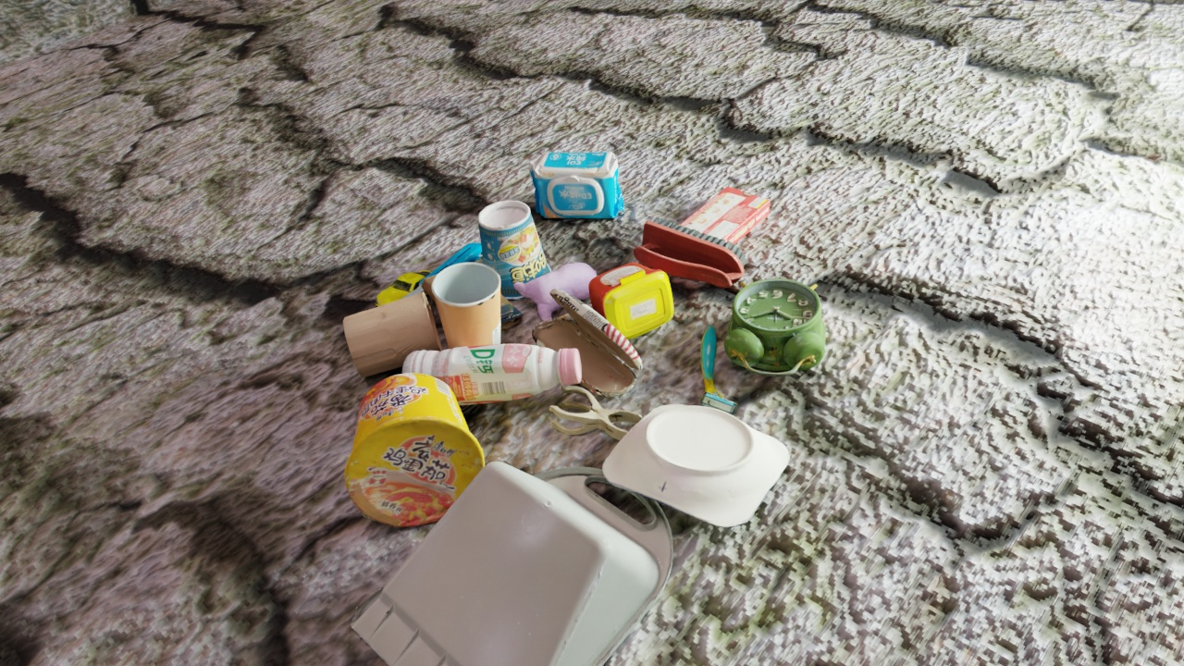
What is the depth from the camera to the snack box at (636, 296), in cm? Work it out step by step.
Edge pixels: (590, 299), (673, 299)
True span across the view ≈ 10.5 cm
Apparent span = 673 - 590 = 83 px
Focal length ≈ 850 px
Depth = focal length · true span / apparent span = 850 · 10.5 / 83 = 107.5 cm
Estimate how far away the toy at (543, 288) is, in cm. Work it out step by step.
Edge pixels: (521, 295), (593, 269)
True span across the view ≈ 10.2 cm
Apparent span = √((593 - 521)² + (295 - 269)²) = 77 px
Depth = focal length · true span / apparent span = 850 · 10.2 / 77 = 112.6 cm
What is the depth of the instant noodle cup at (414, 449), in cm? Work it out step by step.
Edge pixels: (414, 373), (414, 527)
True span across the view ≈ 16.1 cm
Apparent span = 527 - 373 = 154 px
Depth = focal length · true span / apparent span = 850 · 16.1 / 154 = 88.9 cm
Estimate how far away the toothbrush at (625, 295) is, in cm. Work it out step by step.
Edge pixels: (590, 299), (673, 299)
True span across the view ≈ 11.0 cm
Apparent span = 673 - 590 = 83 px
Depth = focal length · true span / apparent span = 850 · 11.0 / 83 = 112.7 cm
